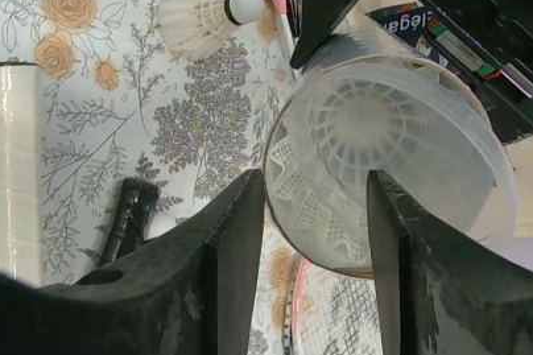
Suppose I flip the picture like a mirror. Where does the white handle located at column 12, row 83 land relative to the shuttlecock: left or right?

Right

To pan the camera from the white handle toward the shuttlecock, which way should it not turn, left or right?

Left

